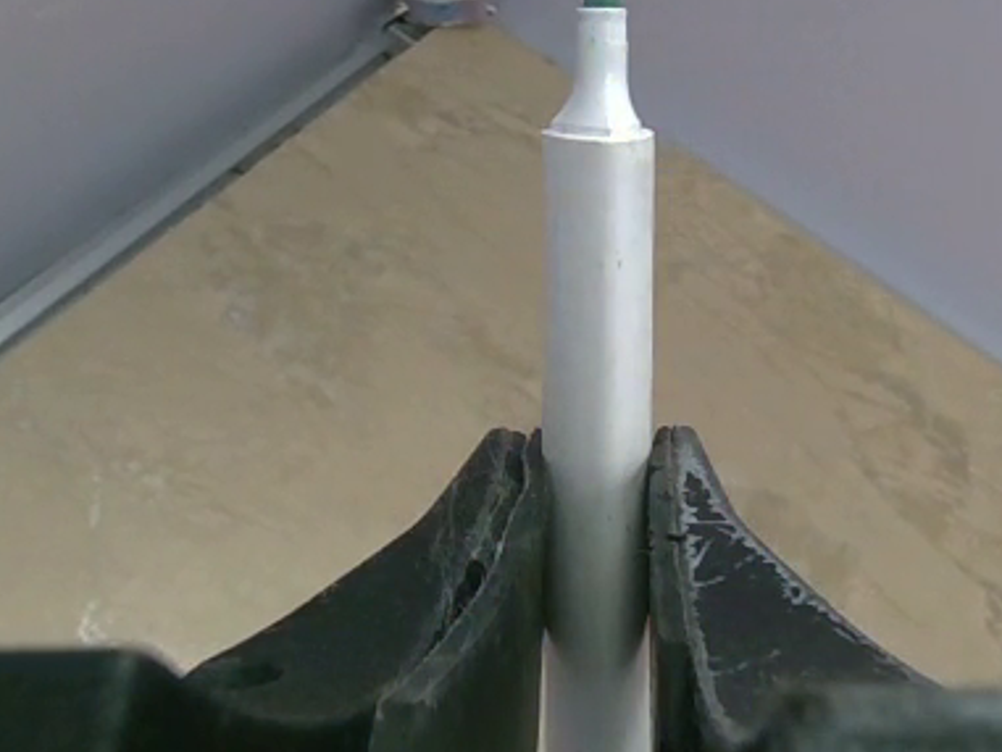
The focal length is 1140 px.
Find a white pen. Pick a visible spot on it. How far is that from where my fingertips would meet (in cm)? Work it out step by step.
Where the fingertips would meet: at (606, 447), depth ≈ 14.8 cm
White pen: at (595, 429), depth ≈ 12.4 cm
Ahead = object depth - fingertip depth = 12.4 - 14.8 = -2.4 cm
Right of the fingertips ≈ 0.0 cm
Down from the fingertips ≈ -0.6 cm
Straight-line distance = √(ahead² + right² + down²) = √((-2.4)² + 0.0² + (-0.6)²) = 2.5 cm
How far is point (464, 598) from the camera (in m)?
0.088
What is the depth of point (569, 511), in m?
0.125
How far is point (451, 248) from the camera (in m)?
0.637
